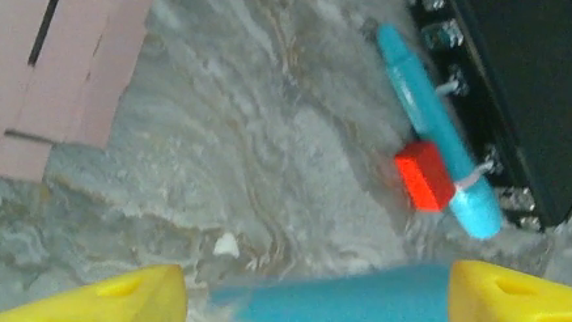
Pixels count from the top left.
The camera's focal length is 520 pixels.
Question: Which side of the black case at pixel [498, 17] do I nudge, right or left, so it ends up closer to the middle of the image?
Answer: right

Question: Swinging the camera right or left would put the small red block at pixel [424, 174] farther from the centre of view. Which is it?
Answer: left

